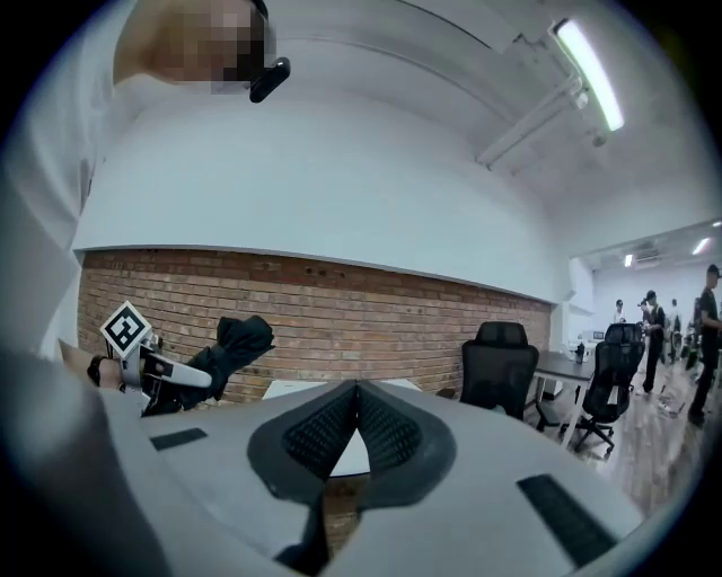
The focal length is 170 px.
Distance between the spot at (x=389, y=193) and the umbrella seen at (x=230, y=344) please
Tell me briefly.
Around 42.4 inches.
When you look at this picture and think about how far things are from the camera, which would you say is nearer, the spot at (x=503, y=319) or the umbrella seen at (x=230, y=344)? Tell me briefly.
The umbrella seen at (x=230, y=344) is closer to the camera.
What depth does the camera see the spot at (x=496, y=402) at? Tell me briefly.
The depth is 30.8 inches.
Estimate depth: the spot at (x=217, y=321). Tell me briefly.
30.1 inches.
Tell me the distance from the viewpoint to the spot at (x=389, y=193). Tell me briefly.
I'd estimate 37.7 inches.
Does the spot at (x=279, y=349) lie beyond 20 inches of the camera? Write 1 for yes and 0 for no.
1
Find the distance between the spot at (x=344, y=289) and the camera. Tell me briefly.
I'd estimate 38.0 inches.
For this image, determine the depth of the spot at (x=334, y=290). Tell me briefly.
It's 37.4 inches away.
